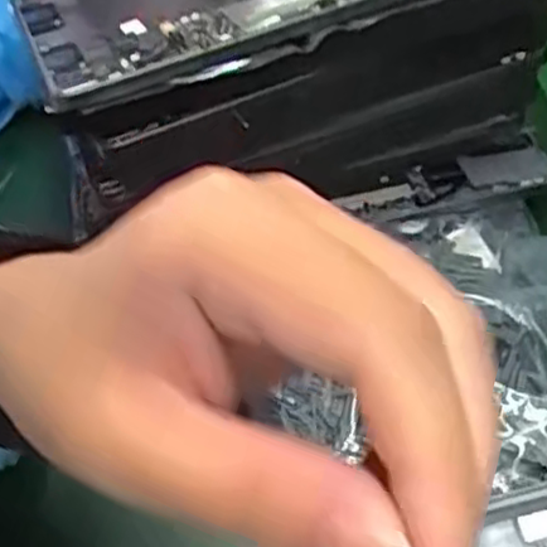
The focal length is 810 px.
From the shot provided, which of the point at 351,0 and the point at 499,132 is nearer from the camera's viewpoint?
the point at 351,0

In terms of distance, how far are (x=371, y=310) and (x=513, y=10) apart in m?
0.297

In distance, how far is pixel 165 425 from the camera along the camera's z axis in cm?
14.3

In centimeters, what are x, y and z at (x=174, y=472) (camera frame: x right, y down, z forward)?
(-1.7, 3.5, 14.1)

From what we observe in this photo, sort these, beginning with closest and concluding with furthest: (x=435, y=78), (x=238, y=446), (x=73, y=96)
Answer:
(x=238, y=446)
(x=73, y=96)
(x=435, y=78)

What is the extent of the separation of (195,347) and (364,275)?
34mm

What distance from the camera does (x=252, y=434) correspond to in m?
0.137

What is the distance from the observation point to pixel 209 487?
138 millimetres

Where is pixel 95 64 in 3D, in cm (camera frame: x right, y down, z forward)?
(-7.8, -9.1, 36.2)

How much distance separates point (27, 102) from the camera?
0.584 metres

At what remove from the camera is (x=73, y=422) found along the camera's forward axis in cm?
15.2

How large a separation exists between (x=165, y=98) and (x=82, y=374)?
0.217m

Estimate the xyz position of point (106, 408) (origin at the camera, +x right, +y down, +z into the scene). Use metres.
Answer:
(-0.030, 0.025, 0.146)

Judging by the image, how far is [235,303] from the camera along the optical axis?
133 mm

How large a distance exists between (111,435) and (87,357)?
1.5cm

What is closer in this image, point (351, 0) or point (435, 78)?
point (351, 0)

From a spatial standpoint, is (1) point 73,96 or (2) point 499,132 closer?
(1) point 73,96

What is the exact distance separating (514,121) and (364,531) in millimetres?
375

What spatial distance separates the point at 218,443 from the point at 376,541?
1.32 inches

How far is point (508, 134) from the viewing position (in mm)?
463

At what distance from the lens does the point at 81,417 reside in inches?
5.90

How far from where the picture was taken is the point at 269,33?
1.176ft

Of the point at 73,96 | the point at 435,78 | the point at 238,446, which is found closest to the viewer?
the point at 238,446
